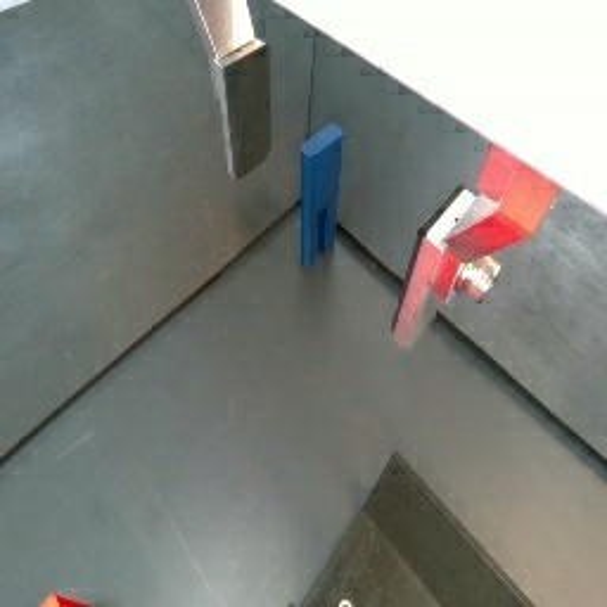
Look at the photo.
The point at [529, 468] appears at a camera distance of 28.1cm.
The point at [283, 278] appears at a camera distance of 36.7cm.
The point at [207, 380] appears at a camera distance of 31.6cm.
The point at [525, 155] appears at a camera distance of 6.9cm.
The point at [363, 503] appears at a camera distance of 27.1cm.
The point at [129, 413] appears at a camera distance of 30.3cm.
